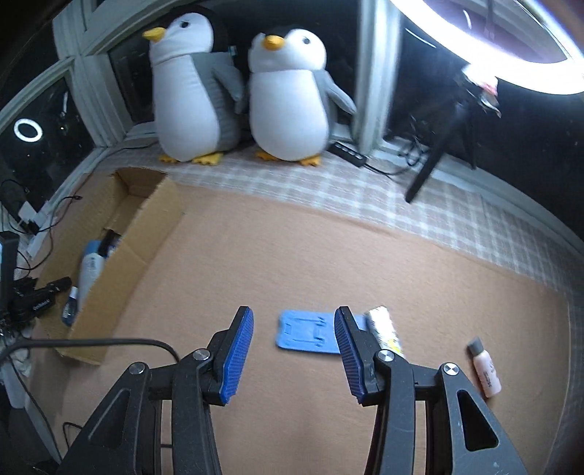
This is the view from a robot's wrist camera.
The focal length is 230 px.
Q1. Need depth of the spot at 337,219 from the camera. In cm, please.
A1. 26.6 centimeters

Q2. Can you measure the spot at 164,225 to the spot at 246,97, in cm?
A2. 21.8 centimeters

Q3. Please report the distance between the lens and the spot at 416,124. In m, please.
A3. 0.244 meters

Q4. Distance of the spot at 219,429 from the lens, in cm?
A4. 15.1 centimeters

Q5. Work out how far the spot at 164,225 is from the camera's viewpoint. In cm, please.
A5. 25.2 centimeters

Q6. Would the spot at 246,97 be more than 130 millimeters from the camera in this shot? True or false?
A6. true

